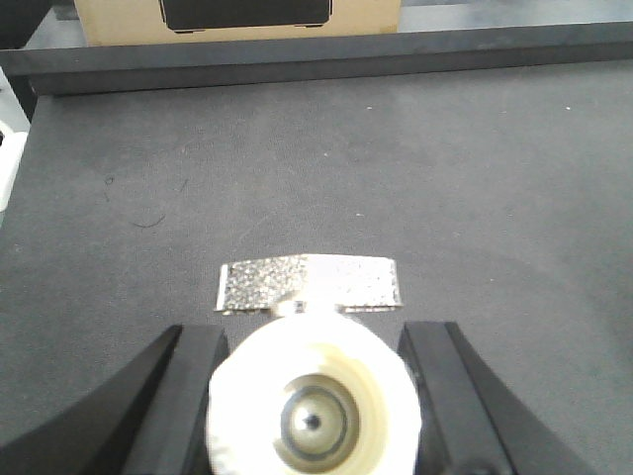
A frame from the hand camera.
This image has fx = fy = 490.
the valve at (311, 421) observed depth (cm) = 9.6
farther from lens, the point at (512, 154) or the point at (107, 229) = point at (512, 154)
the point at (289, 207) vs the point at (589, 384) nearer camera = point at (589, 384)
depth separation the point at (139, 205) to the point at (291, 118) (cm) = 11.3
